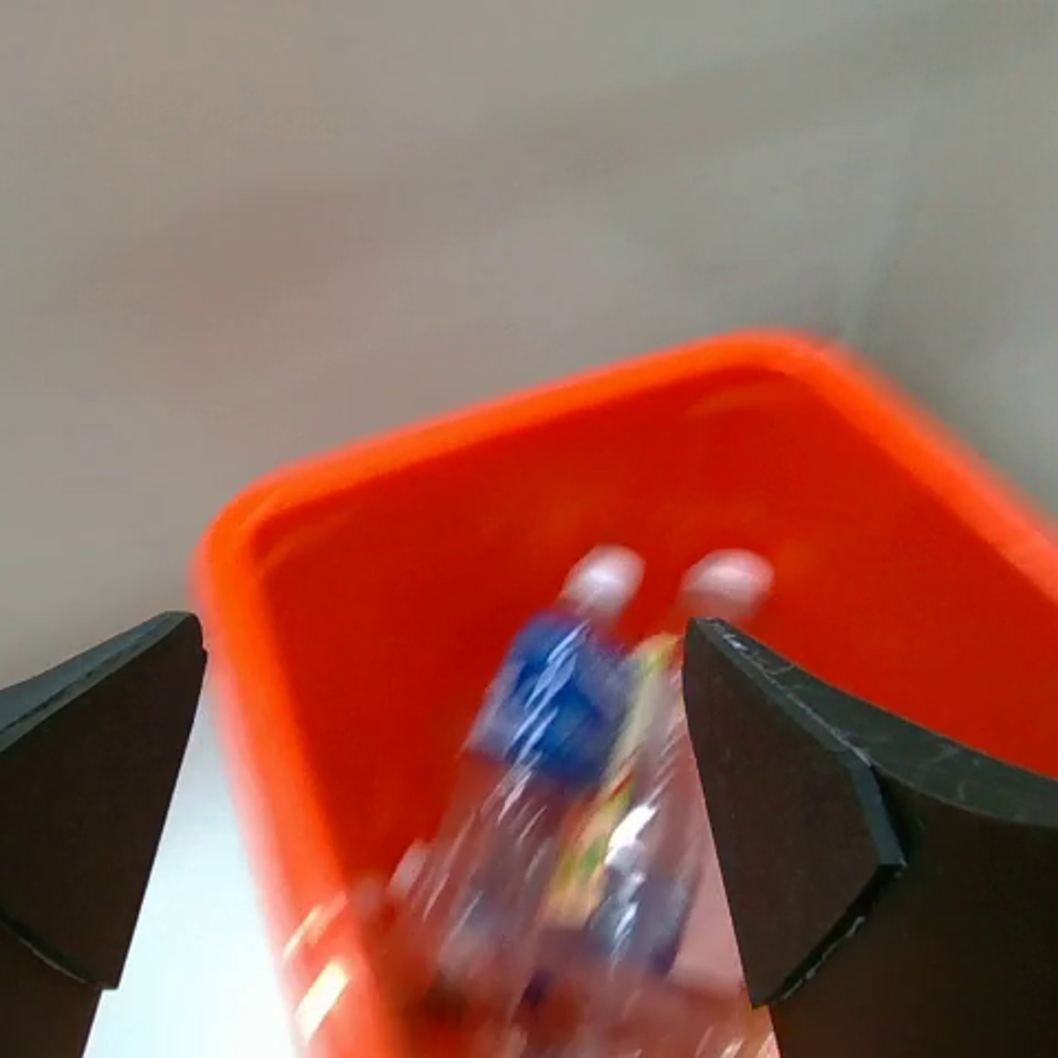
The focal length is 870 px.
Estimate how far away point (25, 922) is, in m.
0.093
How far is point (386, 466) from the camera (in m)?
0.334
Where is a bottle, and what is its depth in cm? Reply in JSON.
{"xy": [545, 728], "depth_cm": 38.1}
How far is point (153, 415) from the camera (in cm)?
59.3
